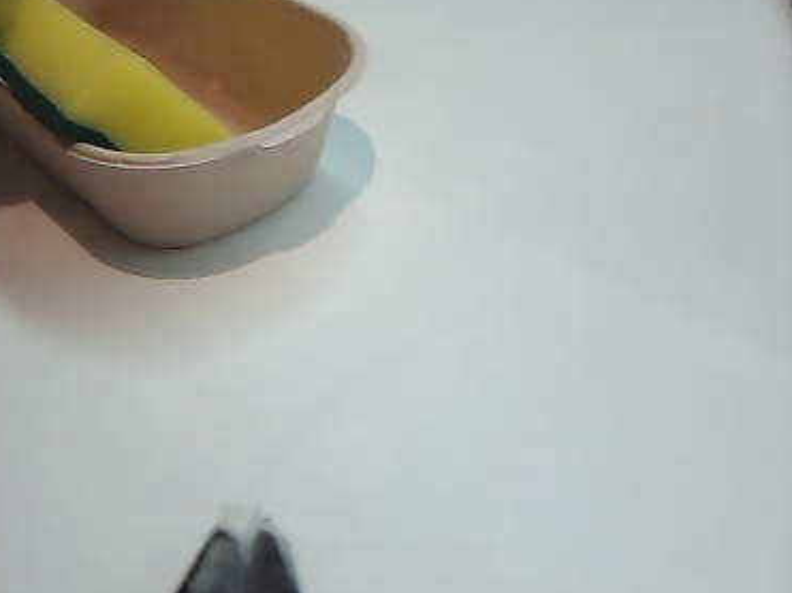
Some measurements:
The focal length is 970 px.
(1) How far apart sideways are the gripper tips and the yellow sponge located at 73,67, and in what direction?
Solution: Left: 3 in
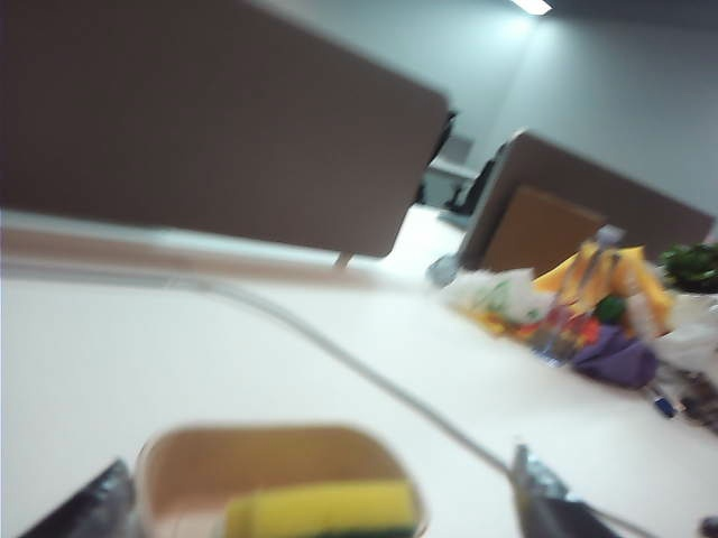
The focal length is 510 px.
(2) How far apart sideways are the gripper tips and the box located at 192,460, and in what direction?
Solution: Left: 4 in
